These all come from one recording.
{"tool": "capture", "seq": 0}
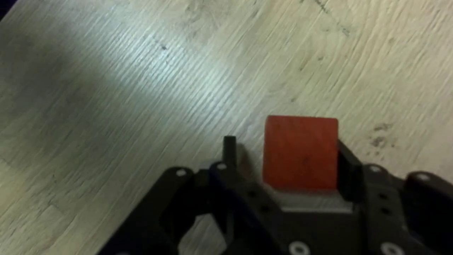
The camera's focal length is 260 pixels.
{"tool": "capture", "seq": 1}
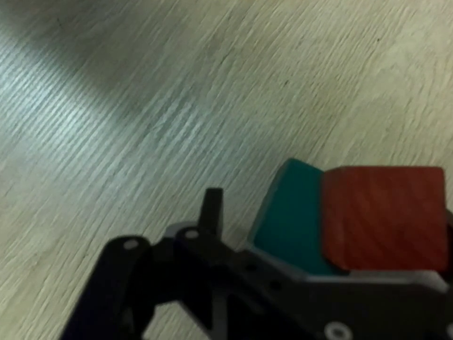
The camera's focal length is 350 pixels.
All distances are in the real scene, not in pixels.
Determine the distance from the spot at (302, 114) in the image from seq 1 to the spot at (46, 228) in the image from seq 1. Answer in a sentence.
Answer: Between the spot at (302, 114) in the image from seq 1 and the spot at (46, 228) in the image from seq 1, the distance is 191 millimeters.
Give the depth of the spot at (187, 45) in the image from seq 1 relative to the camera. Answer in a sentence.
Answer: From the lens, the spot at (187, 45) in the image from seq 1 is about 251 millimeters away.
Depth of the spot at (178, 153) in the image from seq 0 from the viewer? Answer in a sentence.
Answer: The spot at (178, 153) in the image from seq 0 lies at roughly 201 millimeters from the camera.
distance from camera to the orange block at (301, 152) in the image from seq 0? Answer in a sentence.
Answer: The z-distance from the camera to the orange block at (301, 152) in the image from seq 0 is 146 millimeters.
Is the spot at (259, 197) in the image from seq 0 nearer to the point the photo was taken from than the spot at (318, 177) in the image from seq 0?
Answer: yes
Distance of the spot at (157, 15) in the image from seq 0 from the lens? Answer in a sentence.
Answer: The spot at (157, 15) in the image from seq 0 has a depth from the camera of 212 millimeters.
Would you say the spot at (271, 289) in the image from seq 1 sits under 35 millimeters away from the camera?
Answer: no
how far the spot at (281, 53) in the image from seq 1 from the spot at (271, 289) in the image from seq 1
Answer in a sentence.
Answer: The direct distance between the spot at (281, 53) in the image from seq 1 and the spot at (271, 289) in the image from seq 1 works out to 202 millimeters.
